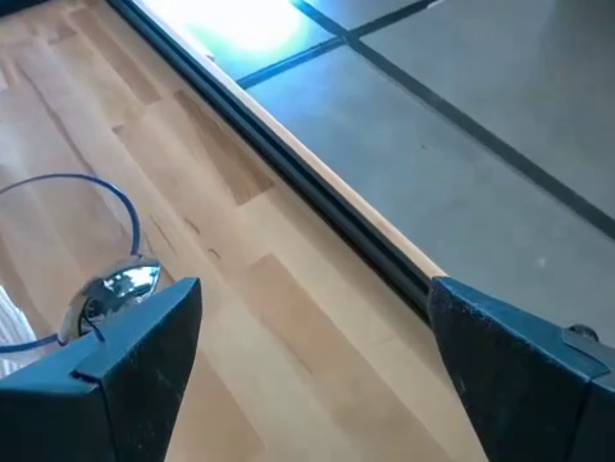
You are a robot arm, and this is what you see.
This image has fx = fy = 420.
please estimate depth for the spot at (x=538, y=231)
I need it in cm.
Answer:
It's 135.5 centimetres away.
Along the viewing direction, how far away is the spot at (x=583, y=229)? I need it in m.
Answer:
It's roughly 1.360 metres from the lens.
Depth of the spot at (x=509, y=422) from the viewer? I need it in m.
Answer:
The spot at (x=509, y=422) sits about 0.078 metres away.
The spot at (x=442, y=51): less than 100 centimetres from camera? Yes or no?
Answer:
no
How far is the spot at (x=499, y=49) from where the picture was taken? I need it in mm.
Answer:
That's 1896 millimetres.
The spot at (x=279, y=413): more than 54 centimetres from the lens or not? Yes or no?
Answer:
no
